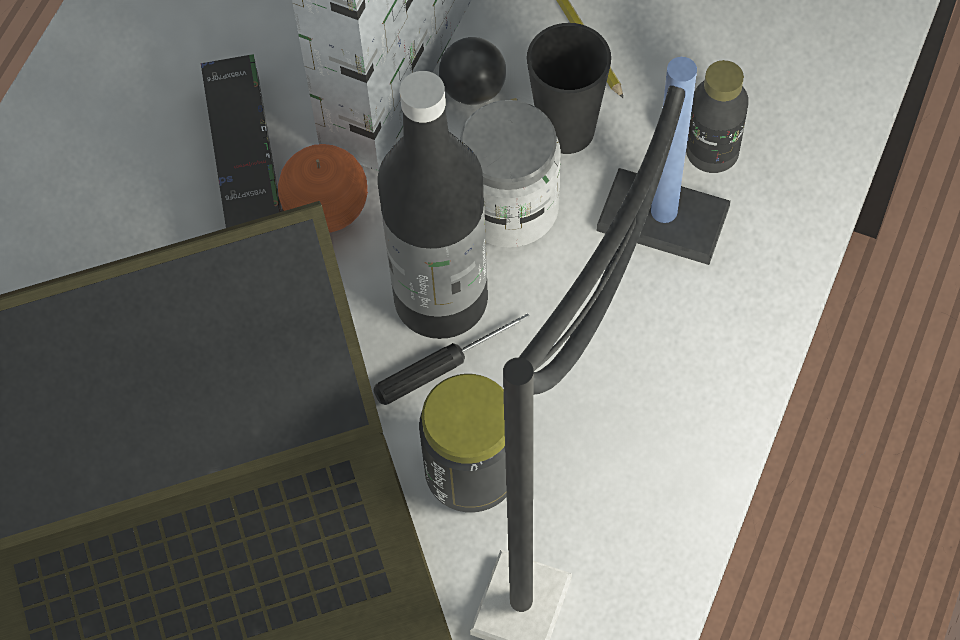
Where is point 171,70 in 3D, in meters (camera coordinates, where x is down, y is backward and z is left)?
(-0.215, -1.648, 0.265)

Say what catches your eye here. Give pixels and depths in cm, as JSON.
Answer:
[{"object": "cup", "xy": [569, 69], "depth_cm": 157.5}]

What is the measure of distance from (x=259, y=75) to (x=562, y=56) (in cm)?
27.0

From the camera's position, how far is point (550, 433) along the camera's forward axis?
148.8 cm

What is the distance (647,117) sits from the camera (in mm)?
1615

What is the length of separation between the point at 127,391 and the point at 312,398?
0.139 metres

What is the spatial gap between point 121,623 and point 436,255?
1.174 feet

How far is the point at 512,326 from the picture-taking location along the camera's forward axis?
1520 millimetres

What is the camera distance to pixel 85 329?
1378 mm

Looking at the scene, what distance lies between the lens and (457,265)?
142.5cm

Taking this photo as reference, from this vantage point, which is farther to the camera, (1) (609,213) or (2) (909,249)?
(2) (909,249)

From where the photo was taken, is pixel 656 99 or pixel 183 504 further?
pixel 656 99

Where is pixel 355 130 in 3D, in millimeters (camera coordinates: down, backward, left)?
(-154, -1552, 101)

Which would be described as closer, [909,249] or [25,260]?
[25,260]

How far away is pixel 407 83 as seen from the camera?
1.277 metres

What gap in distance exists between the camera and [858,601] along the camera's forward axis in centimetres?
208.1

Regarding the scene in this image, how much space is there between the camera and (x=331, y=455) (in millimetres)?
1471

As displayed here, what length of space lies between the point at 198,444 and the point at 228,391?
49 millimetres
